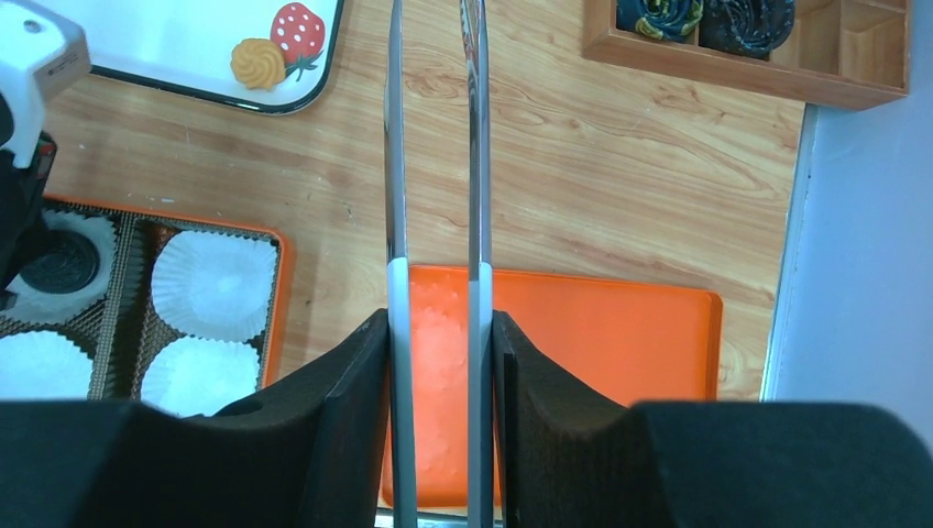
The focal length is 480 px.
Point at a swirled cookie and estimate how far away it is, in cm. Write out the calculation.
Position in the image: (258, 63)
Endpoints: (230, 64), (284, 64)
Size in the image = 284 - 230 = 54 px
True size ≈ 4.2 cm
Distance = focal length * true size / size in the image = 480 * 4.2 / 54 = 37.3 cm
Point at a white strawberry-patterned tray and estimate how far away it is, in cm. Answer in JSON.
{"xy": [163, 43], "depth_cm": 36.4}
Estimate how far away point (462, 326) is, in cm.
41.5
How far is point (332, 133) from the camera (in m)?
0.396
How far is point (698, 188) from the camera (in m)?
0.477
